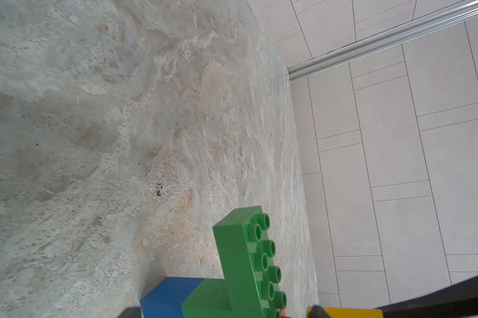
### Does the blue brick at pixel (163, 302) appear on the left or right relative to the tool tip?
left

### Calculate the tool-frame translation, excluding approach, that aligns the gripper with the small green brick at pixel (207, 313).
left by 0.009 m, down by 0.048 m

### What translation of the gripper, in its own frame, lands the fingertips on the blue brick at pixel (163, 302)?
left by 0.040 m, down by 0.059 m, forward by 0.050 m

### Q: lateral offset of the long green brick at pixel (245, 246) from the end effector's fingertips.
right by 0.011 m

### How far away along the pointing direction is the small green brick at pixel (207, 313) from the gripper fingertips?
0.035 m

